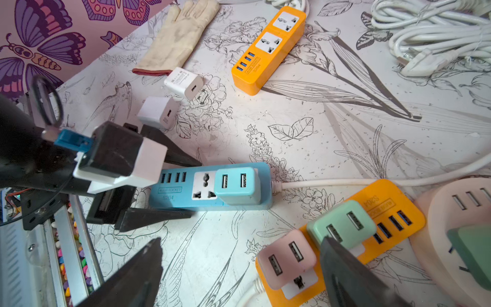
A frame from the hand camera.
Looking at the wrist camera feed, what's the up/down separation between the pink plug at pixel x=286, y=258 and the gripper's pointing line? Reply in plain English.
Roughly 3.6 centimeters down.
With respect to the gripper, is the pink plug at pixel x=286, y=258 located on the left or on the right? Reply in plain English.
For the pink plug at pixel x=286, y=258, it's right.
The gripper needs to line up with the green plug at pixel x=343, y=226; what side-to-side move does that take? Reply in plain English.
Just about 7.5 centimeters right.
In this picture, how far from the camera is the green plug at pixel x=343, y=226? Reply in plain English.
Roughly 12.9 centimeters from the viewpoint.
